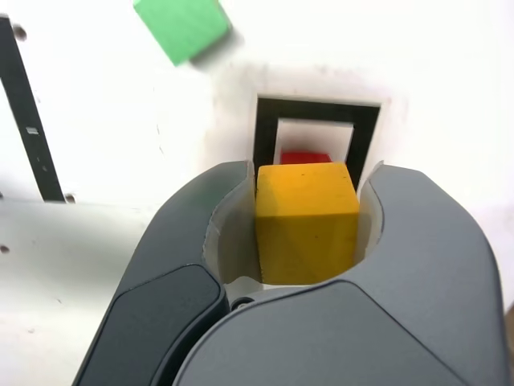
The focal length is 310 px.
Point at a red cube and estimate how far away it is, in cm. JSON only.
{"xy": [306, 156], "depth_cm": 26.4}
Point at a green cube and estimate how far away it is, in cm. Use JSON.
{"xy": [182, 26], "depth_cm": 17.8}
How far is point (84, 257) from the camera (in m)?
0.32
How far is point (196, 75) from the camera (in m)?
0.23
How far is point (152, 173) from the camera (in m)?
0.27
